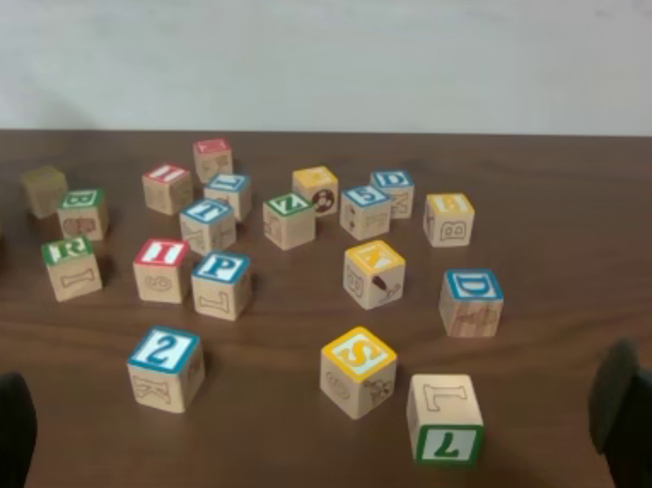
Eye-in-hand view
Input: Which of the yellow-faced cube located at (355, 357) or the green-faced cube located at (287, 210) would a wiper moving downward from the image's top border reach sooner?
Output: the green-faced cube
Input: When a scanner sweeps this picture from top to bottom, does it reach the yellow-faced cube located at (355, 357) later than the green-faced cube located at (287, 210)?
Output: yes
